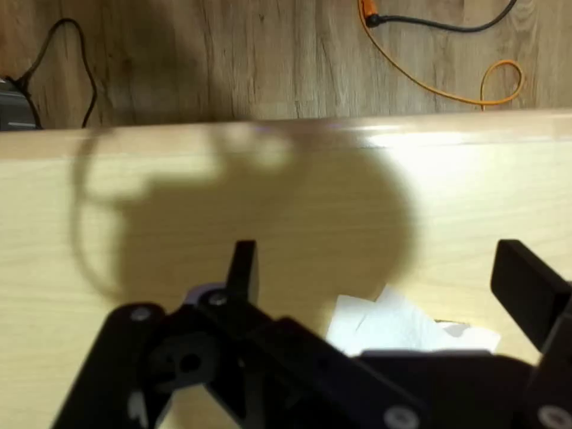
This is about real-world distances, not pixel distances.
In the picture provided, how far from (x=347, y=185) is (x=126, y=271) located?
0.206 metres

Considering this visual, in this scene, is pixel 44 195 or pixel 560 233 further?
pixel 44 195

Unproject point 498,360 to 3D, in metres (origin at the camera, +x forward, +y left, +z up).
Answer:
(0.094, -0.046, -0.032)

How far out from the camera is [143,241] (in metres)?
0.382

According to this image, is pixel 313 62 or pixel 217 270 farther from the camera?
pixel 313 62

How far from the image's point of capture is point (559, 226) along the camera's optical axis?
344 millimetres

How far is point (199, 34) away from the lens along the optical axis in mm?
1122

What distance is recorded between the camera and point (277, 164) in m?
0.362

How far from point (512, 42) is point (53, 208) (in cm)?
109.0

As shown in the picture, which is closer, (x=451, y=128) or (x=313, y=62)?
(x=451, y=128)

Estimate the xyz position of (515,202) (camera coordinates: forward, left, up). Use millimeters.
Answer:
(346, -184, 10)

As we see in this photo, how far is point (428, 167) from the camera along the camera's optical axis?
0.350 m

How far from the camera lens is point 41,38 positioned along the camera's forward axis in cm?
115.8

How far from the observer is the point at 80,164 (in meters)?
0.378

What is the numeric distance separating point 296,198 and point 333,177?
35 millimetres

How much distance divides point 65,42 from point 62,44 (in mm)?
11

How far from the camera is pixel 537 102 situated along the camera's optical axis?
107.0cm
